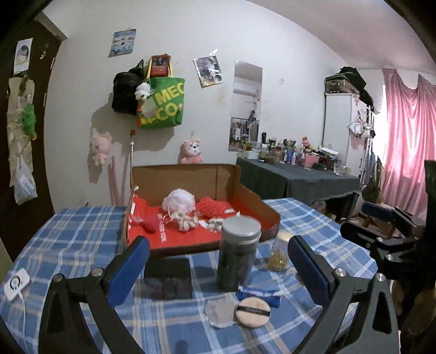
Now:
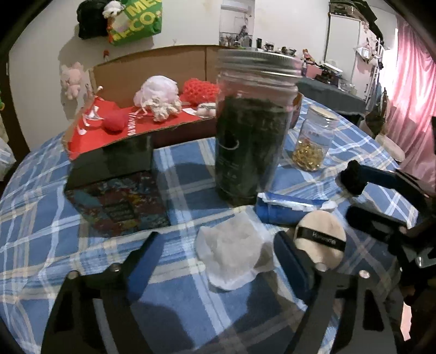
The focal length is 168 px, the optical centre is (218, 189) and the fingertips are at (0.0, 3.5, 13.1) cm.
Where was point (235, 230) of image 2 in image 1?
[225, 303]
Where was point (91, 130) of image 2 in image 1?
[133, 226]
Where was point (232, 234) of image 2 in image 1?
[223, 305]
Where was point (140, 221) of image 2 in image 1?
[177, 295]
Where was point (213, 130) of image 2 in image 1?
[218, 247]
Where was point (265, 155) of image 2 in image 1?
[241, 271]
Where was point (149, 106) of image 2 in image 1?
[176, 219]
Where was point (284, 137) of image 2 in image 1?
[251, 263]
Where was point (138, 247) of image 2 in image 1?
[174, 307]
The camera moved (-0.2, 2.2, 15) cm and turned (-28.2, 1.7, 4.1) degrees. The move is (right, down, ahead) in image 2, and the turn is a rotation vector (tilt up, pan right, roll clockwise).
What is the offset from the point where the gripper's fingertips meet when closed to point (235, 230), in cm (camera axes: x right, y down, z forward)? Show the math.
Same point in image 1: (225, 303)
Lens distortion: too large to triangulate
Estimated depth: about 12.7 cm
Right of the camera = (x - centre x) * depth / focal length = (235 - 218) * 12.7 / 168 = 1.3 cm
Down from the camera = (y - centre y) * depth / focal length = (230 - 189) * 12.7 / 168 = 3.1 cm
Offset = (right, down, depth) - fingertips = (1.3, 3.1, 12.7) - (0.0, 3.5, 13.1) = (1.3, -0.4, -0.4) cm
Between the fingers? yes
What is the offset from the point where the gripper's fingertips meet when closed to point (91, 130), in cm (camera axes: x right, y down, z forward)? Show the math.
Same point in image 1: (133, 226)
Lens distortion: too large to triangulate
Estimated depth: about 20.4 cm
Right of the camera: about -21.0 cm
Down from the camera: about -9.6 cm
Offset = (right, down, depth) - fingertips = (-21.0, -9.6, 20.4) - (0.0, 3.5, 13.1) = (-21.0, -13.1, 7.3) cm
Between the fingers? no
